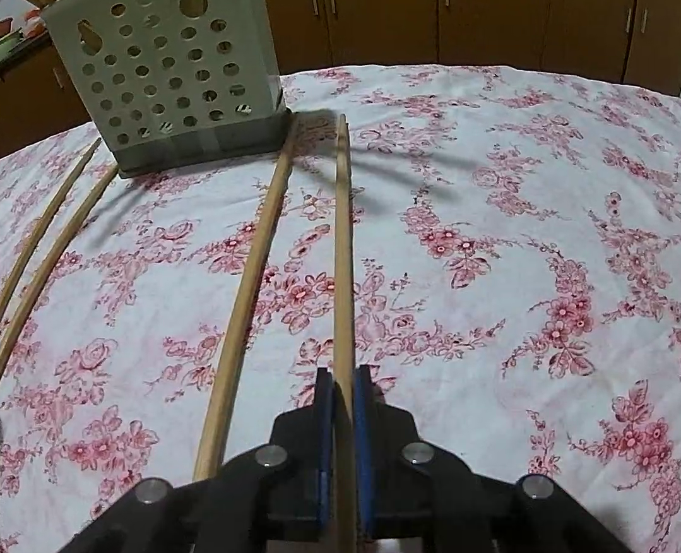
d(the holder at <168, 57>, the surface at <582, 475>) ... 27.4 cm.
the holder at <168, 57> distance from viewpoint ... 18.1 cm.
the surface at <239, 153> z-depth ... 23.6 cm.
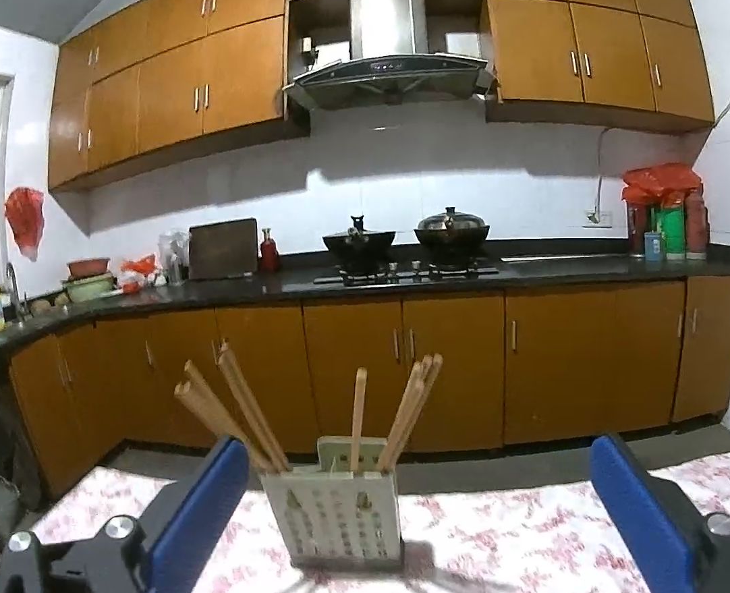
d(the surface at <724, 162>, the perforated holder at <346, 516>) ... 211.3 cm.
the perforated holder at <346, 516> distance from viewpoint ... 36.5 cm.
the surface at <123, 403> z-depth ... 180.1 cm.
